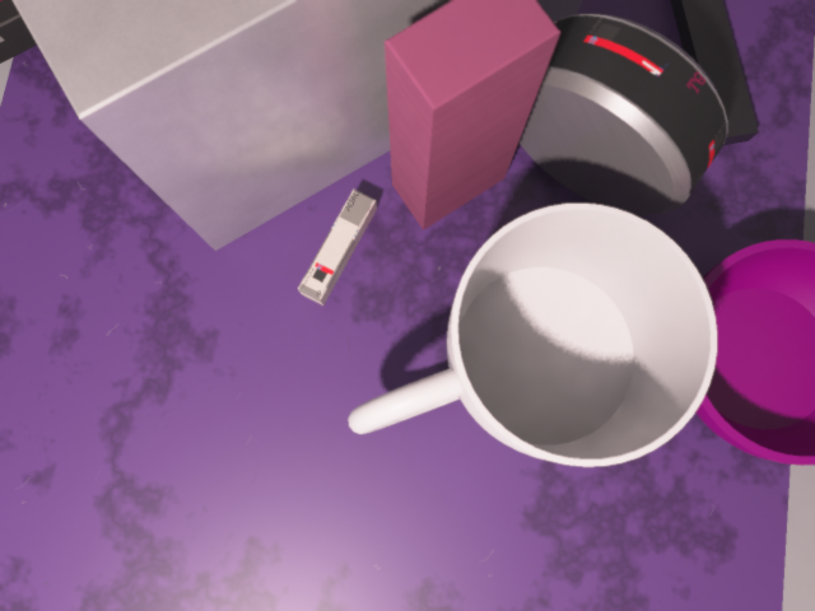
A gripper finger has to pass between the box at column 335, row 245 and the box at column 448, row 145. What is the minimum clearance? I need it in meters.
roughly 0.012 meters
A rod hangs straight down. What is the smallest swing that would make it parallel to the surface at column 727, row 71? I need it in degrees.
roughly 90°
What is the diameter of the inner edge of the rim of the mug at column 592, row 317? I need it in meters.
roughly 0.084 meters
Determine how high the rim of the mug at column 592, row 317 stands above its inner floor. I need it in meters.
roughly 0.071 meters
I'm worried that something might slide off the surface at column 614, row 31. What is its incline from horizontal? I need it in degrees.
roughly 23°
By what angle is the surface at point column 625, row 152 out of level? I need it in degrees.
roughly 90°
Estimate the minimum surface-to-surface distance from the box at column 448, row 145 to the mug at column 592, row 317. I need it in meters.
roughly 0.032 meters
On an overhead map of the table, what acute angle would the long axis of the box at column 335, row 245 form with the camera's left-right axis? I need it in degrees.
roughly 62°
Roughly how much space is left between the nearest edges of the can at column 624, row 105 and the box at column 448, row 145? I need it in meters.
roughly 0.006 meters
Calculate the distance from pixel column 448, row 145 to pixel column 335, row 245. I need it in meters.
roughly 0.088 meters
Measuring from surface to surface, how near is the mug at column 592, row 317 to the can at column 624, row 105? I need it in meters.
roughly 0.026 meters
